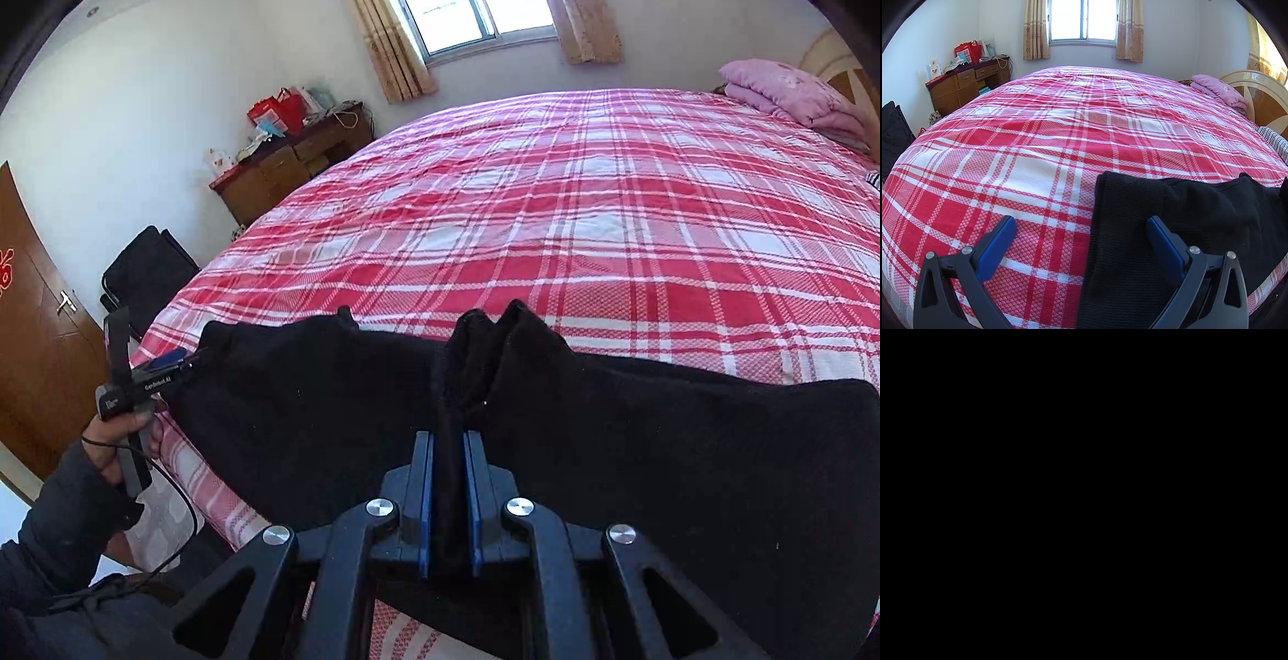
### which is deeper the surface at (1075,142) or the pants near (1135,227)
From the camera's viewpoint, the farther of the surface at (1075,142) and the pants near (1135,227) is the surface at (1075,142).

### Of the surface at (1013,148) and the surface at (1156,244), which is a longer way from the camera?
Checking the surface at (1013,148) against the surface at (1156,244), the farther from the camera turns out to be the surface at (1013,148).

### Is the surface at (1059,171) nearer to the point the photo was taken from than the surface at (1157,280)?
No

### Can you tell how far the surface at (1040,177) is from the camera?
The camera sees the surface at (1040,177) at a depth of 140 millimeters.

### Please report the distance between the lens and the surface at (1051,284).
The depth of the surface at (1051,284) is 81 millimeters.

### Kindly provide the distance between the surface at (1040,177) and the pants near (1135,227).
Between the surface at (1040,177) and the pants near (1135,227), the distance is 92 millimeters.

